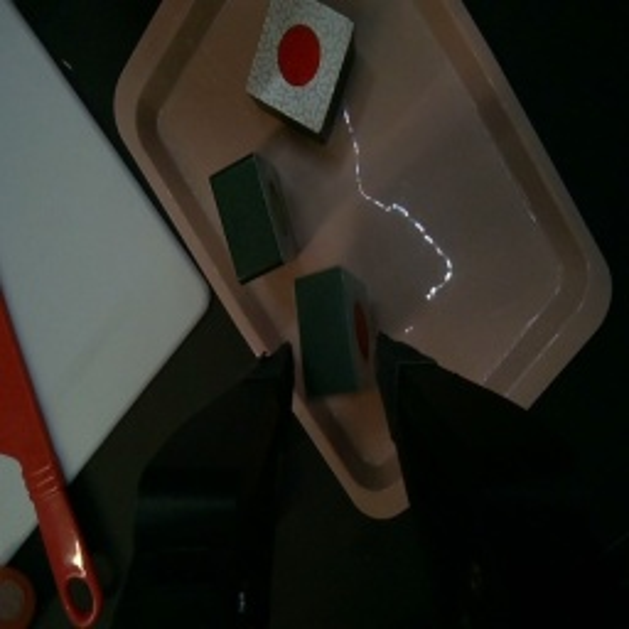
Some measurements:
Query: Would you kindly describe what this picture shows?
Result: A dark gripper is at a pinkish tray holding three toy sushi-like blocks with dark green sides, next to a white board and a red plastic knife.
Query: Please report the distance between the lens and the dark slice at (246, 217). A rough figure will do.
Result: 6 inches.
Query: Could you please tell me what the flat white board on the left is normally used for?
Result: Cutting food on
Query: Depth estimate for the point at (541, 101), please. A rough figure will do.
Result: 7 inches.
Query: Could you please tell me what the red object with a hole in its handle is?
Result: A plastic knife
